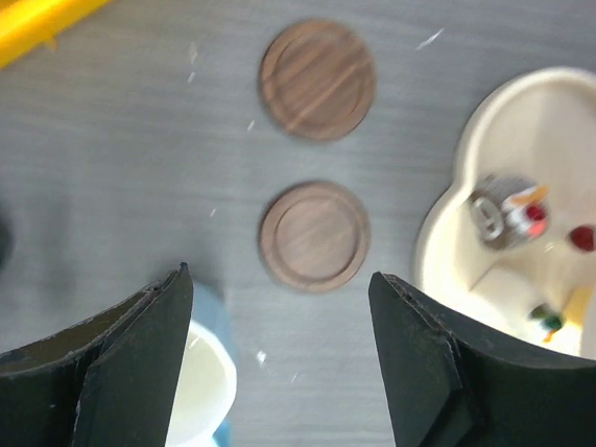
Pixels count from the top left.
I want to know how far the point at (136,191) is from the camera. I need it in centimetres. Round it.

31 cm

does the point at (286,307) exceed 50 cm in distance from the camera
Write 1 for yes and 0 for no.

0

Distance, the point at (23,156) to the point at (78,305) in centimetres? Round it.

12 cm

